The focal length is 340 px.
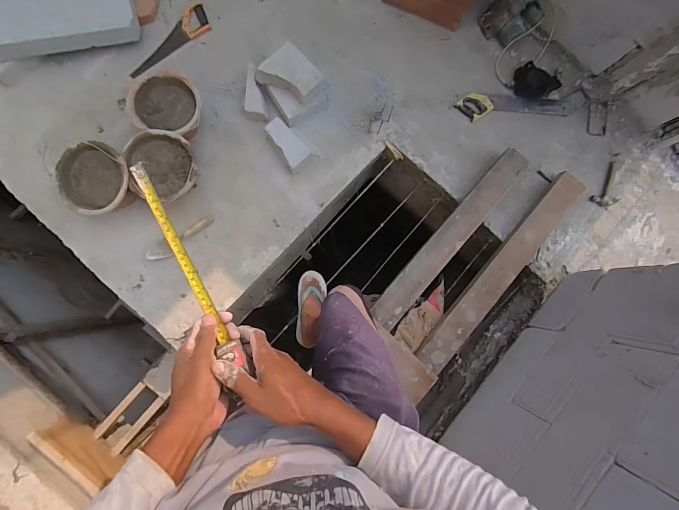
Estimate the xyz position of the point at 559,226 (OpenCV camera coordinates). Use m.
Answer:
(0.947, -0.123, 1.462)

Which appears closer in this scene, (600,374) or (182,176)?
(600,374)

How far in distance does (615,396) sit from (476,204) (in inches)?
31.02

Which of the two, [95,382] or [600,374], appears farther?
[95,382]

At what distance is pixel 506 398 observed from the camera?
3.812 ft

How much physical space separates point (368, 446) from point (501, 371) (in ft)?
3.64

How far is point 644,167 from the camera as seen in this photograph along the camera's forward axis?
5.076 ft

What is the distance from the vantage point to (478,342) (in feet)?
5.05

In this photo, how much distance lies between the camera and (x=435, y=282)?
1395 mm

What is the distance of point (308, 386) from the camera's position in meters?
0.39

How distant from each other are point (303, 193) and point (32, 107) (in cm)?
107.0

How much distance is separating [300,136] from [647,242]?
162.2cm

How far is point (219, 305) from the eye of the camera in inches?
52.72

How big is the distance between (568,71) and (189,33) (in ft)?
5.36

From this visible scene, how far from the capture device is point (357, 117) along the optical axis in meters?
1.42

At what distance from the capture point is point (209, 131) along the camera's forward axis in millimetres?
1395

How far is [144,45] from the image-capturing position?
1.41 meters

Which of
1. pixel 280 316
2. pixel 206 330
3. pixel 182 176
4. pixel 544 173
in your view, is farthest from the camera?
pixel 280 316

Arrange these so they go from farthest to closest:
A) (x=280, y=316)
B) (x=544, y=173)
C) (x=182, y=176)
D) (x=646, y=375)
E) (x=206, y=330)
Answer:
(x=280, y=316) → (x=544, y=173) → (x=182, y=176) → (x=646, y=375) → (x=206, y=330)

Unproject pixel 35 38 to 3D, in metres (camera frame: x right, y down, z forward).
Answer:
(-1.105, -0.784, 1.237)

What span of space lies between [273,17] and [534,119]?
1.22m

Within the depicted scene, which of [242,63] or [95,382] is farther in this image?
[95,382]

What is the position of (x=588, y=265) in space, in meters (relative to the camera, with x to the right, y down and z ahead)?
(1.089, 0.044, 1.487)
